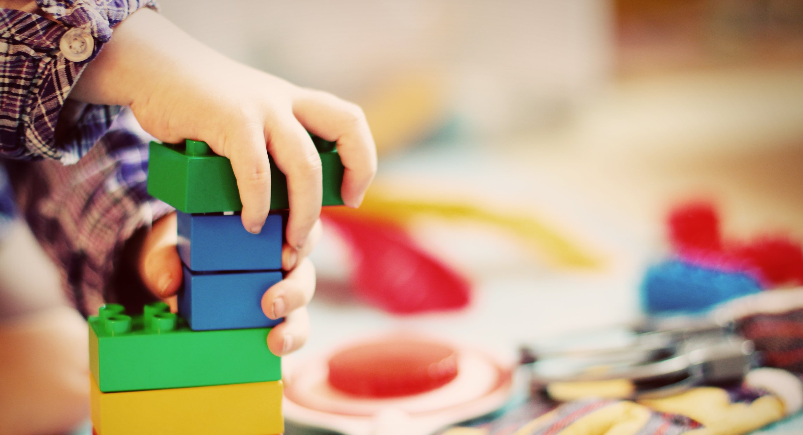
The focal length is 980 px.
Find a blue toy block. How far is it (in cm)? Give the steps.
Location: (690, 287)
Endpoints: (641, 290), (760, 284)
Span in pixels = √((760 − 641)² + (290 − 284)²) = 119 px
Actual span ≈ 6.0 cm
Distance = focal length × actual span / span in pixels = 980 × 6.0 / 119 = 49.4 cm
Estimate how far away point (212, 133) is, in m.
0.312
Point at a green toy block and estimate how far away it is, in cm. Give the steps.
Location: (217, 180)
Endpoints: (148, 177), (342, 180)
Span in pixels = √((342 − 148)² + (180 − 177)²) = 194 px
Actual span ≈ 6.1 cm
Distance = focal length × actual span / span in pixels = 980 × 6.1 / 194 = 30.8 cm
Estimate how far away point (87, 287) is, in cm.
43.9
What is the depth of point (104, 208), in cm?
42.3
